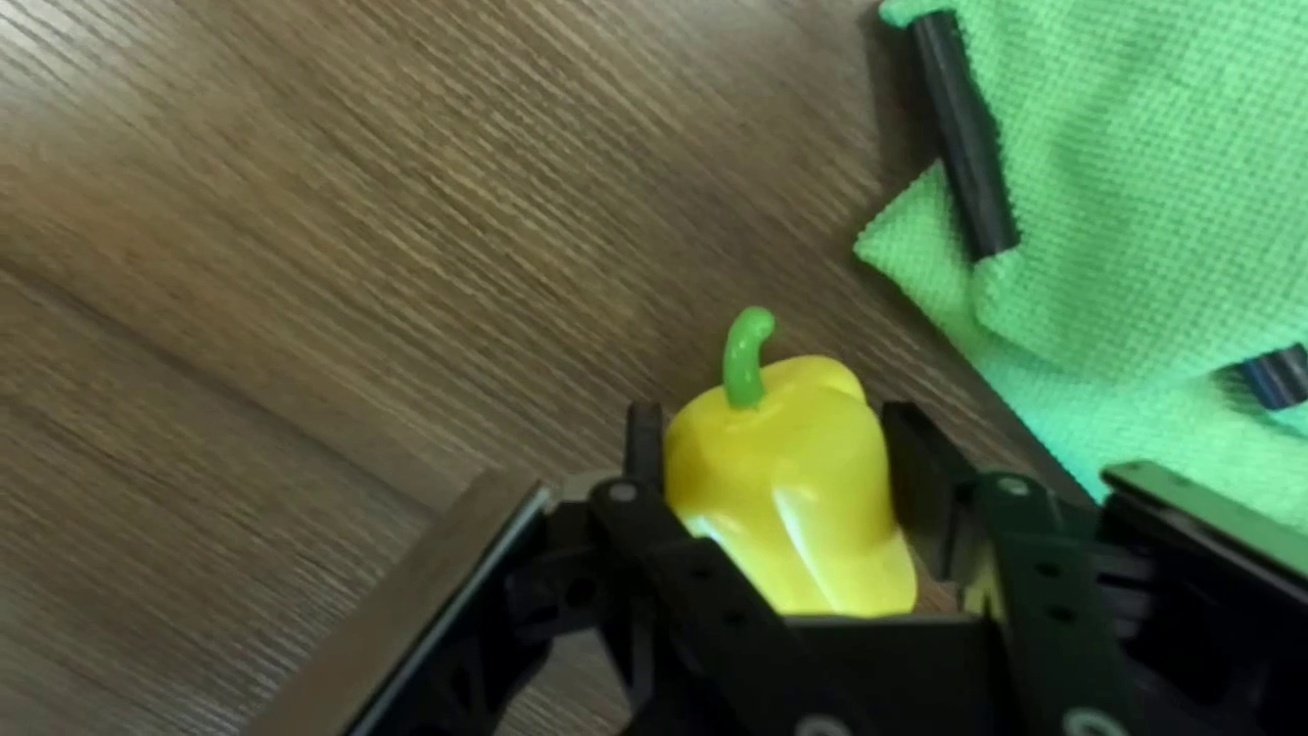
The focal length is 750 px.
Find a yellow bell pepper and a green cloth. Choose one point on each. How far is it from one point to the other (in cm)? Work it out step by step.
Yellow bell pepper: pixel (791, 492), depth ≈ 14.3 cm
Green cloth: pixel (1146, 226), depth ≈ 13.4 cm
Gap in the image plane ≈ 7.9 cm
Depth gap = 14.3 − 13.4 = 0.9 cm
Straight-line distance = √(gap in the image plane² + depth gap²) = √(7.9² + 0.9²) = 8.0 cm
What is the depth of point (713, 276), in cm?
17.2
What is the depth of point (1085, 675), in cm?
7.6
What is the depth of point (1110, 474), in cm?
12.8
